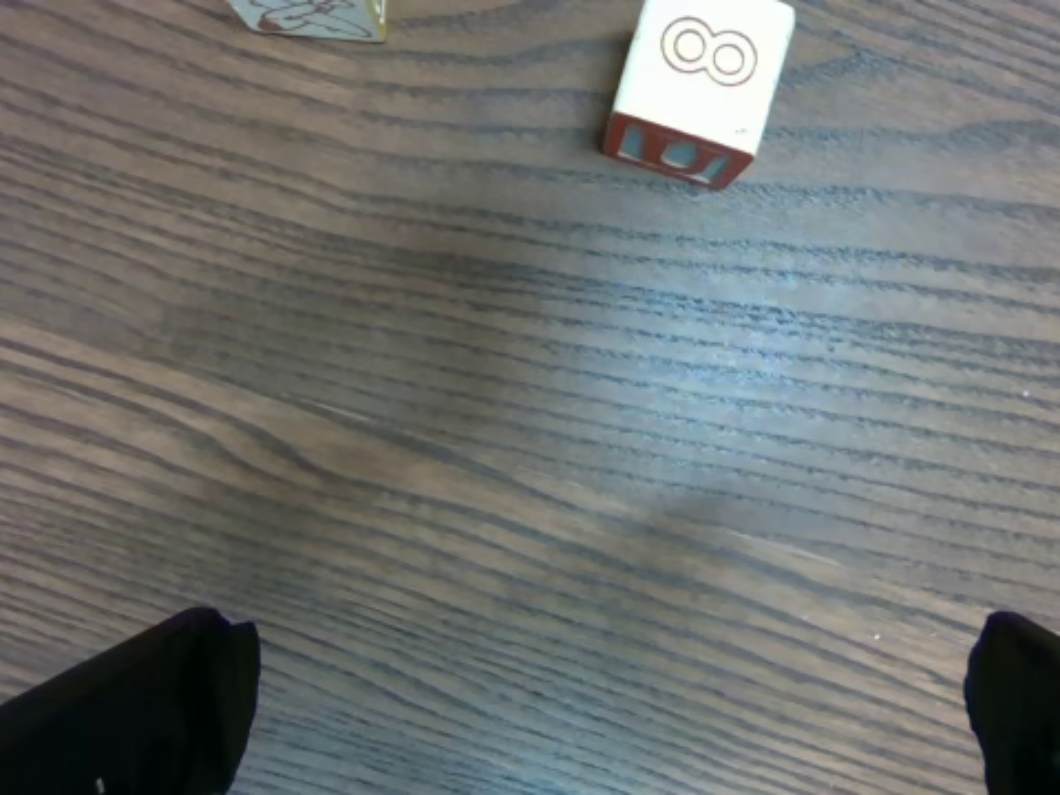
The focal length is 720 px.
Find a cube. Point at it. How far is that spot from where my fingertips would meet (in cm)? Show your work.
Where the fingertips would meet: pixel (578, 654), depth: about 9.5 cm
Cube: pixel (707, 51), depth: about 14.2 cm
Ahead = object depth - fingertip depth = 14.2 - 9.5 = 4.7 cm
Right of the fingertips: about 2.5 cm
Down from the fingertips: about -10.3 cm
Total distance = sqrt(ahead^2 + right^2 + down^2) = sqrt(4.7^2 + 2.5^2 + (-10.3)^2) = 11.6 cm
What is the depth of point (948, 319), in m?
0.18
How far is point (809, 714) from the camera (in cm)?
17.7
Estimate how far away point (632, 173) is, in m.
0.17
